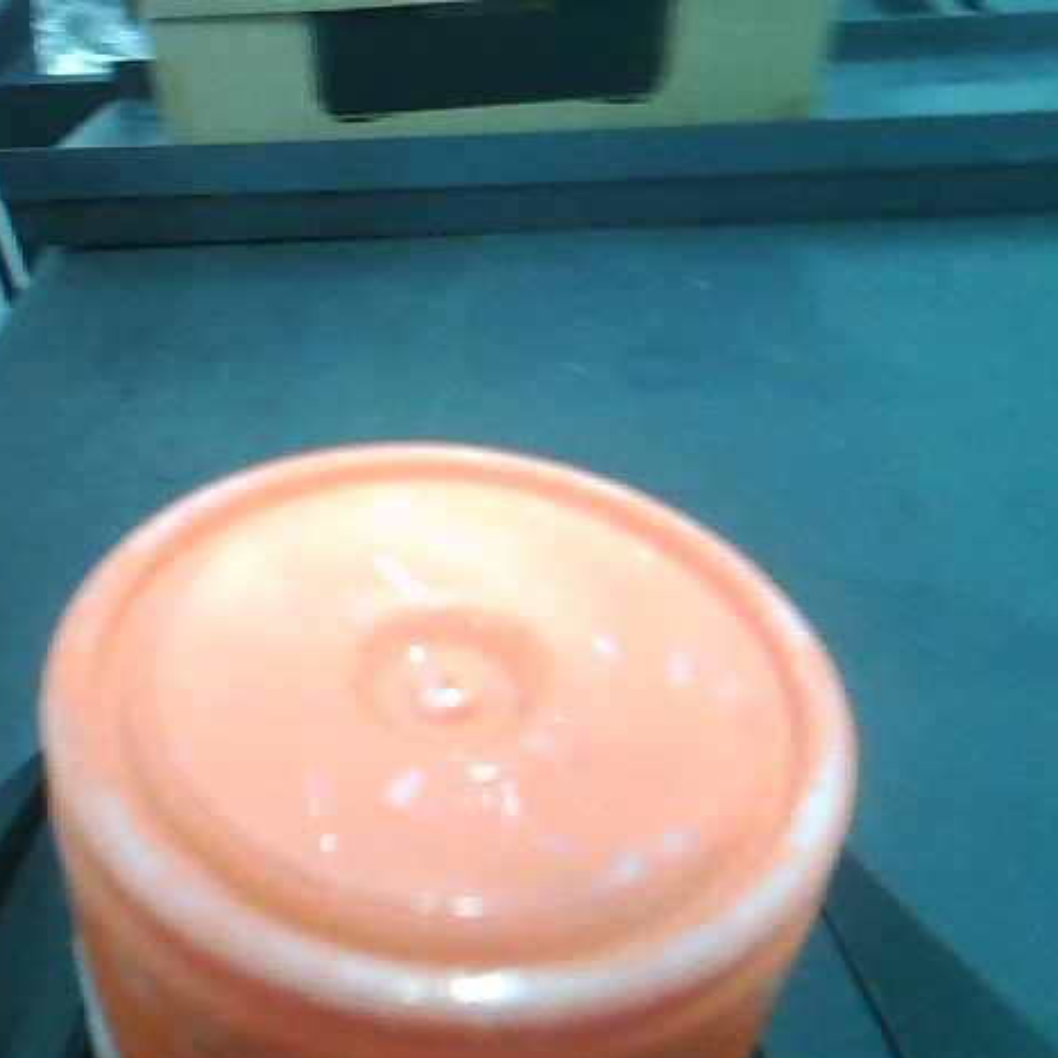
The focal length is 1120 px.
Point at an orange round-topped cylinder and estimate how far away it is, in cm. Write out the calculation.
Pixel: (451, 760)
Edge pixels: (48, 765), (852, 765)
Apparent size = 852 − 48 = 804 px
Real size ≈ 5.8 cm
Depth = focal length × real size ÷ apparent size = 1120 × 5.8 ÷ 804 = 8.1 cm
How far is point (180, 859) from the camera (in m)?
0.073
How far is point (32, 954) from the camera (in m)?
0.096
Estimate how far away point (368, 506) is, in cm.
10.1
